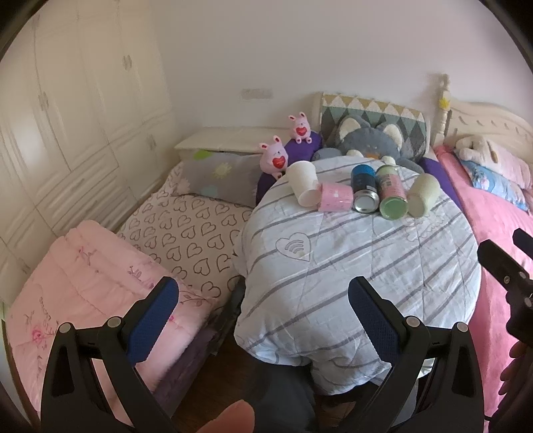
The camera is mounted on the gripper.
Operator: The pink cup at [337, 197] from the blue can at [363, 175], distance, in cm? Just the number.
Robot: 9.7
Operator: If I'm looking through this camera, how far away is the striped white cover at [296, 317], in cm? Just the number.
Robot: 27.9
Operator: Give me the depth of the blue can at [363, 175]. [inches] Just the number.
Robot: 16.0
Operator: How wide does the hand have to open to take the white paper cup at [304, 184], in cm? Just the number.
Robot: 5.7
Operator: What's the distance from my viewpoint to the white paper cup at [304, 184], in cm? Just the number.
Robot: 41.1
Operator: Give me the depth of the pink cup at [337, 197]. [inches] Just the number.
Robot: 15.0
